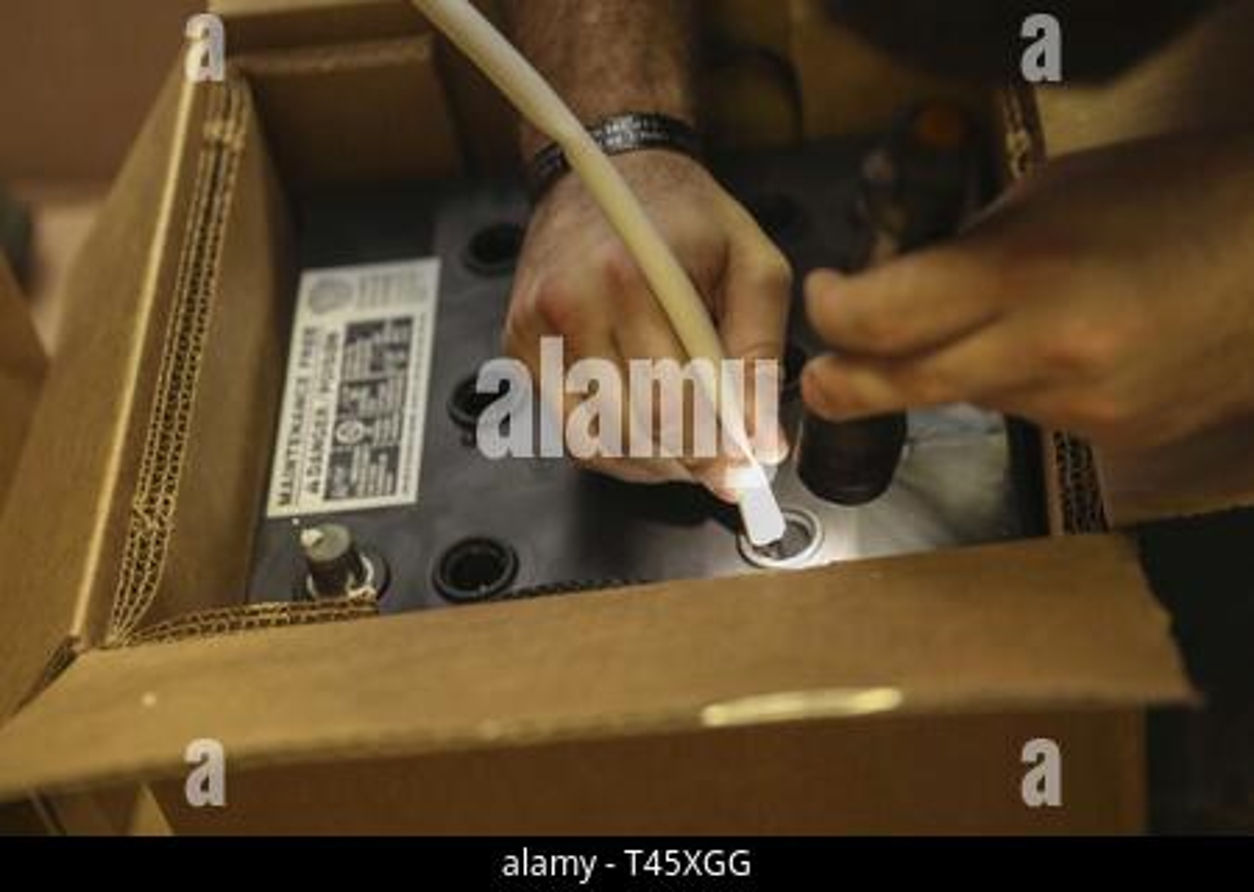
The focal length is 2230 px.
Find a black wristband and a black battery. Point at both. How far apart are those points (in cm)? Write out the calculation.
Black wristband: at (617, 146), depth ≈ 86.8 cm
Black battery: at (558, 497), depth ≈ 87.1 cm
Difference in the image plane ≈ 13.9 cm
Depth difference = 87.1 - 86.8 = 0.3 cm
Distance = √(difference in the image plane² + depth difference²) = √(13.9² + 0.3²) = 13.9 cm
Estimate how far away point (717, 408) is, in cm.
77.5
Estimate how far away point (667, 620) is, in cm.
69.6
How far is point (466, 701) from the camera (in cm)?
66.9
